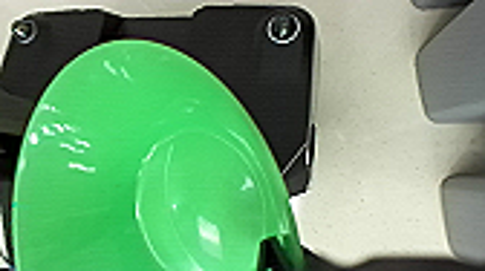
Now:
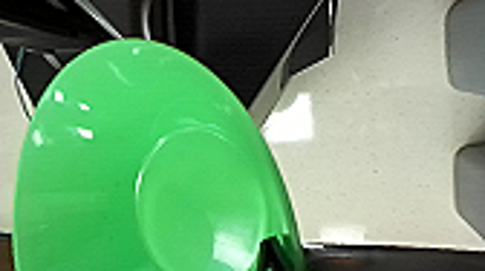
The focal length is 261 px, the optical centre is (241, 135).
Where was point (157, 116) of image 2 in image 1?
moved
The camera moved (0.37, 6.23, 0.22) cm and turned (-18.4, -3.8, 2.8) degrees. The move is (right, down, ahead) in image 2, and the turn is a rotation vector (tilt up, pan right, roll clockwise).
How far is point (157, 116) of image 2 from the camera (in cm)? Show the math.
Same point in image 1: it moved, so can't triangulate
Estimated depth: about 17.2 cm
